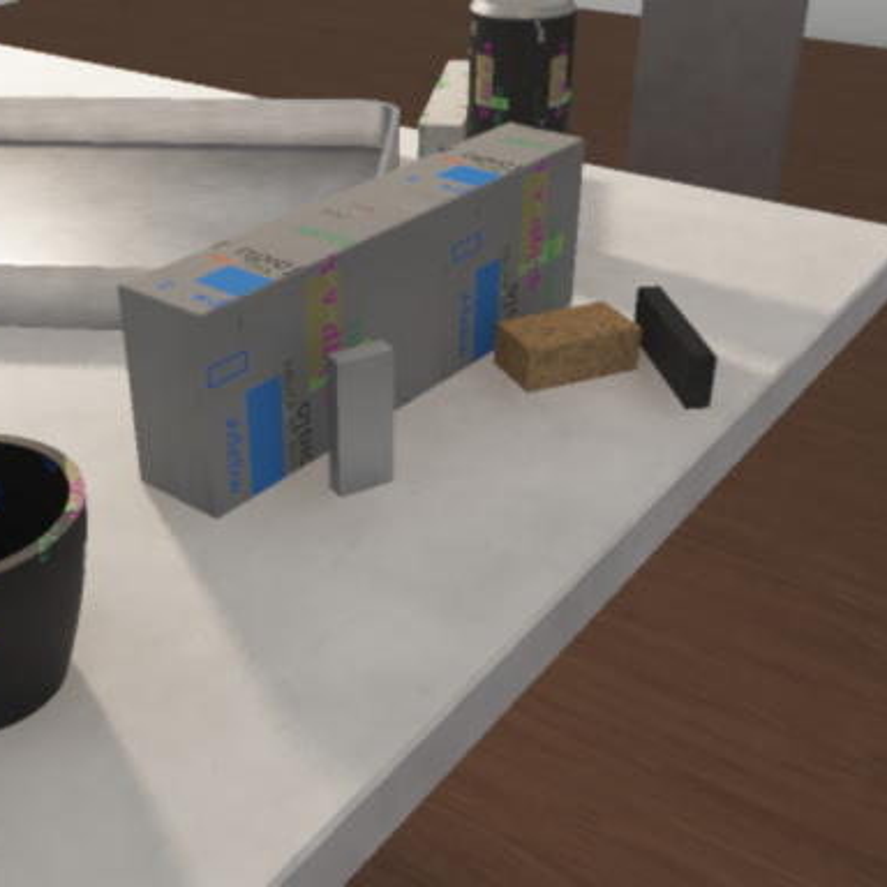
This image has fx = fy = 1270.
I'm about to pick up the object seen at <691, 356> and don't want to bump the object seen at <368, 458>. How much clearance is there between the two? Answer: about 14 centimetres
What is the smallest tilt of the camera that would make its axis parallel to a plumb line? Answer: about 59°
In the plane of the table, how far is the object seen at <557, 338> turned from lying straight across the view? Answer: about 26°
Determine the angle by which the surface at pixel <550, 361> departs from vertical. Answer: about 0°
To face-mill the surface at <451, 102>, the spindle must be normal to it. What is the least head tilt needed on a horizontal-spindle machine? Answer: about 90°
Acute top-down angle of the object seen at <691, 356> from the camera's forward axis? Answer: about 11°
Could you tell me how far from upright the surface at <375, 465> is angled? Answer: about 0°
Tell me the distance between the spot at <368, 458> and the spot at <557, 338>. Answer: about 12 centimetres
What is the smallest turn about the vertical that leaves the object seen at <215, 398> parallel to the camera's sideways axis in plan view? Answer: about 53°
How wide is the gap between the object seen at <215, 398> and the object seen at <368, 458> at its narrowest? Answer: about 2 centimetres
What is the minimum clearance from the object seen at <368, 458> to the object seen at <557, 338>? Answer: about 9 centimetres
